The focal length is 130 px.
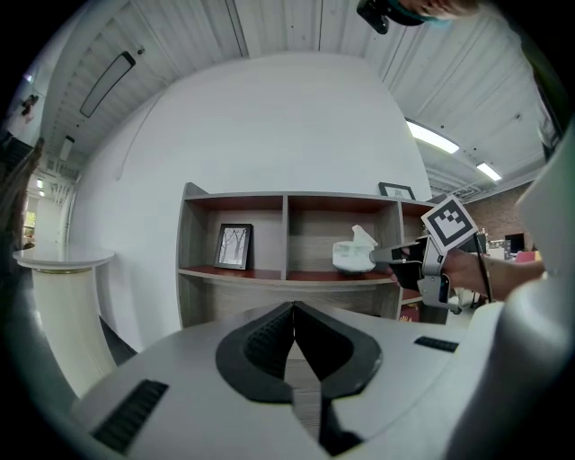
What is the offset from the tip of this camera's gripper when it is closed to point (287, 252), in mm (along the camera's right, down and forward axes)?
(-12, -5, 213)

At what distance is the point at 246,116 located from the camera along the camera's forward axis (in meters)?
0.526

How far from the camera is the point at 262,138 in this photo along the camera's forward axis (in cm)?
49.9

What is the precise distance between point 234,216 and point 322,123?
54.4 cm

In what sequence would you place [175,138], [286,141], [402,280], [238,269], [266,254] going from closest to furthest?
[402,280]
[238,269]
[266,254]
[286,141]
[175,138]

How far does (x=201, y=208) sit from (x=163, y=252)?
31.1 cm

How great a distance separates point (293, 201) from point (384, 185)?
1.198ft

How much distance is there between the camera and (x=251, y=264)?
0.437m

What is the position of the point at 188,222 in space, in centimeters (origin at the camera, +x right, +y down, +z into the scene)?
(-30.7, -2.9, 35.9)

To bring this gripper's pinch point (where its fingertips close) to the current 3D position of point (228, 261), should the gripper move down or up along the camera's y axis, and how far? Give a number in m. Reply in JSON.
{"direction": "down", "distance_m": 0.042}

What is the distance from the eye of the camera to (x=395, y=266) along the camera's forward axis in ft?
0.729

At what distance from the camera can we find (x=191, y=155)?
517 millimetres

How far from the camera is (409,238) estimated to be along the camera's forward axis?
0.405 m

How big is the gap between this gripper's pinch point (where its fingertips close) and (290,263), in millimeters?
322

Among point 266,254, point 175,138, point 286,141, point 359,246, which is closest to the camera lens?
point 359,246

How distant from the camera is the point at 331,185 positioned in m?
0.454

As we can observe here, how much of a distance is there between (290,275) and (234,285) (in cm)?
21.7

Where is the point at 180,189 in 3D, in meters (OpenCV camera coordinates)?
(-0.487, -0.192, 0.498)

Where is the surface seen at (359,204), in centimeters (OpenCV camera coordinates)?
(20.3, -7.9, 35.8)

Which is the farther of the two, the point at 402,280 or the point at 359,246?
the point at 359,246

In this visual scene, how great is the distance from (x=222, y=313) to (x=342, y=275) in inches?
17.06

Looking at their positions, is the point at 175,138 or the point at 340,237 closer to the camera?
the point at 340,237

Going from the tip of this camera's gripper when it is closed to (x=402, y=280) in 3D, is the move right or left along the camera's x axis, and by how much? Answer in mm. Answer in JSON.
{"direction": "right", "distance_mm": 215}

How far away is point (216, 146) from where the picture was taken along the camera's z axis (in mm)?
511

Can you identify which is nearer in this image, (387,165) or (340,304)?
(340,304)

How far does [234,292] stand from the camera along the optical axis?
42.7 centimetres

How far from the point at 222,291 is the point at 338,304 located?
401 mm
